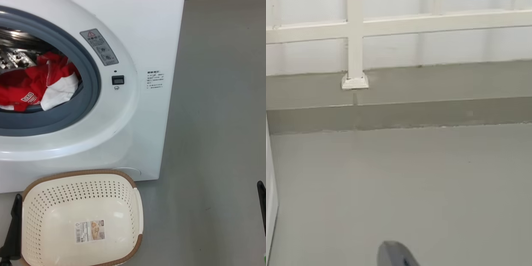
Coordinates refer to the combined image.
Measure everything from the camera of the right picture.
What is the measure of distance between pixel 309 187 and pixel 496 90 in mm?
510

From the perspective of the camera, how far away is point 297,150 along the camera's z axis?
94.7 centimetres

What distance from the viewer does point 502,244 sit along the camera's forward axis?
2.353 ft

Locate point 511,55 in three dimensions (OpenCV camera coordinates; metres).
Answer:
(0.278, -0.198, 1.247)

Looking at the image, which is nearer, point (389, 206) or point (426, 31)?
point (389, 206)

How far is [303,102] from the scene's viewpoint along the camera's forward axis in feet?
3.30

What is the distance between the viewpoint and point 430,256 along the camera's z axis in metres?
0.68

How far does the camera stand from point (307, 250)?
2.214 ft

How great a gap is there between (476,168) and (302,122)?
401 mm

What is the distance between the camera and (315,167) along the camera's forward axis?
35.09 inches

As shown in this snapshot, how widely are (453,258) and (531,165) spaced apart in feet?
1.04

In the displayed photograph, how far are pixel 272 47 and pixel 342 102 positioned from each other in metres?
0.25

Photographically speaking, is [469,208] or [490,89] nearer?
[469,208]

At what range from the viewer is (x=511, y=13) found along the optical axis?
3.661 feet

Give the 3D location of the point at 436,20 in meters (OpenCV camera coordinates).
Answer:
(0.078, -0.262, 1.084)

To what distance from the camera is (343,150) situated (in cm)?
95.1
